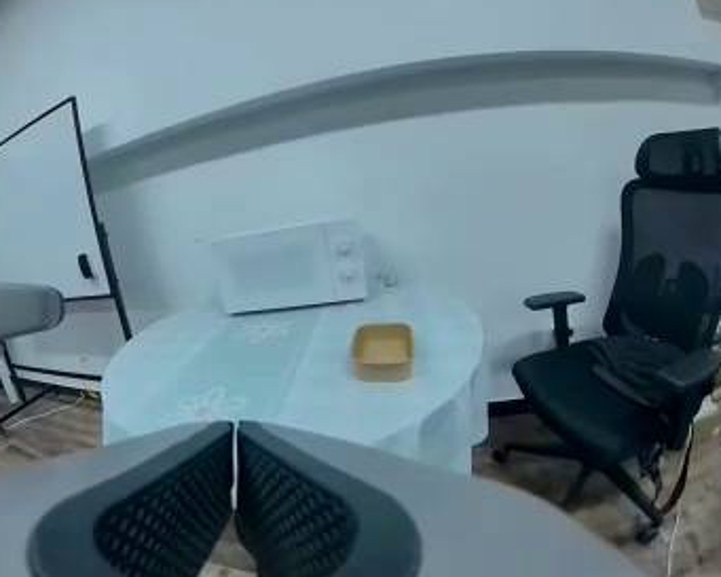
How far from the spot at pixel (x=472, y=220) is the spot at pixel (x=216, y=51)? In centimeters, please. 117.3 centimeters.
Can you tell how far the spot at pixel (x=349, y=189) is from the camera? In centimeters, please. 124.1 centimeters.
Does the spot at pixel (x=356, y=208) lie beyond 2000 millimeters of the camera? No.
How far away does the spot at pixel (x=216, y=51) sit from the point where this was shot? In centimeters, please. 93.6 centimeters.
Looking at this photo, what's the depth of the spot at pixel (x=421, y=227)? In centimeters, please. 128.9 centimeters.
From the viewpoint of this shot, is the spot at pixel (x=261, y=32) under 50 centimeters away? No.
